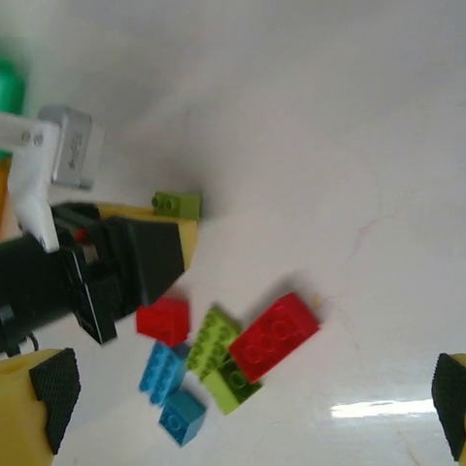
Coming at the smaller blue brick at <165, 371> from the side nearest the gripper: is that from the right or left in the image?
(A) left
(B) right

B

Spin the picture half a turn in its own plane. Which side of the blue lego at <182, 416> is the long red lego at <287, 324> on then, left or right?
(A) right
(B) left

B

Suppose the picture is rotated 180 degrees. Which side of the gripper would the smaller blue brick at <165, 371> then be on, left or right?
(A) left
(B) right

B

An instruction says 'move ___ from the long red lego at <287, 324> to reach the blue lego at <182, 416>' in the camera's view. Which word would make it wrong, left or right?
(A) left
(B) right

B

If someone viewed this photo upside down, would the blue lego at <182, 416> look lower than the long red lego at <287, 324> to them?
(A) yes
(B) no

B

